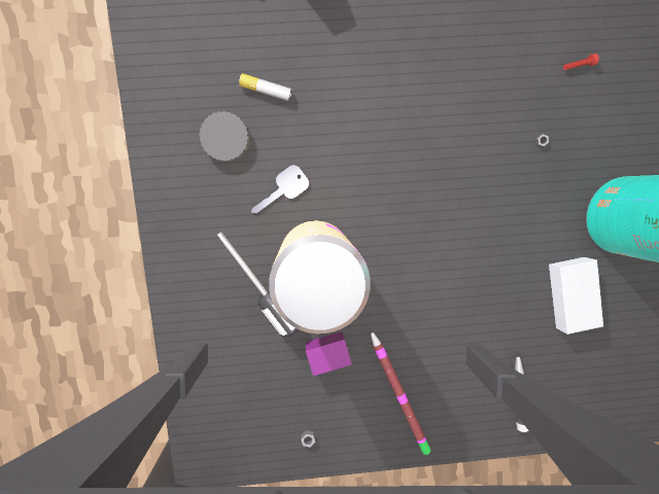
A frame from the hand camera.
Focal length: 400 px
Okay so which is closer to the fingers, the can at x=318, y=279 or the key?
the can
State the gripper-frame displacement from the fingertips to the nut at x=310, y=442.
left: 0.6 inches / down: 7.1 inches / forward: 8.5 inches
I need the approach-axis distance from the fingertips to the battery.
8.0 inches
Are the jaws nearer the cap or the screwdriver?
the screwdriver
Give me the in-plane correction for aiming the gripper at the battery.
left: 2.1 inches / up: 6.2 inches
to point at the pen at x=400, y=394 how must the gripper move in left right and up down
right: 2.9 inches / down: 5.1 inches
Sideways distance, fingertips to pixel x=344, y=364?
right: 0.7 inches
